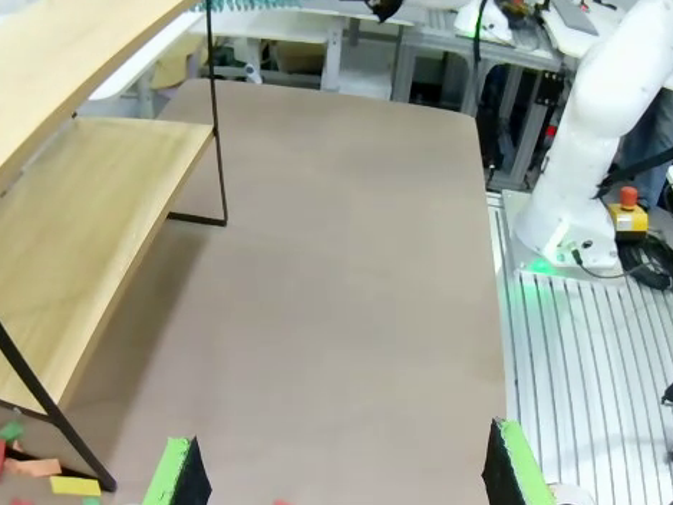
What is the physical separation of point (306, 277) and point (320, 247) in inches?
2.37

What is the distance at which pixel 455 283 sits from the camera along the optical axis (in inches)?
26.95

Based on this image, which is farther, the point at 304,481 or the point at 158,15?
the point at 304,481

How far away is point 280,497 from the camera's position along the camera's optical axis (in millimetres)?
461

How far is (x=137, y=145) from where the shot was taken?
1.893 ft

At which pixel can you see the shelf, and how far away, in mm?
(32, 121), 282 mm

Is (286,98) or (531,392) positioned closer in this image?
(531,392)

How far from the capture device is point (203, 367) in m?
0.558

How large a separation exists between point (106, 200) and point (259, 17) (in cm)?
167.1

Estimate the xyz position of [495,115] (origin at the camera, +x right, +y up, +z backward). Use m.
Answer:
(0.826, 0.714, -2.558)

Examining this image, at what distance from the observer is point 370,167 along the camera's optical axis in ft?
2.799

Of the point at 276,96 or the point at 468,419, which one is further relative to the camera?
the point at 276,96

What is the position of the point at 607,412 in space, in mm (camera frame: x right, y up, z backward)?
(432, -245, -719)

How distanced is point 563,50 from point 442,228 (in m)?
1.459

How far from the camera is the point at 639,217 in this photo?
96.5 cm

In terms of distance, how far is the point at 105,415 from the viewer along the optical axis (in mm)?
501

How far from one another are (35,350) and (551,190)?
0.835 metres

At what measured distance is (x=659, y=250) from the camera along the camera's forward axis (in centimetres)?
97.8
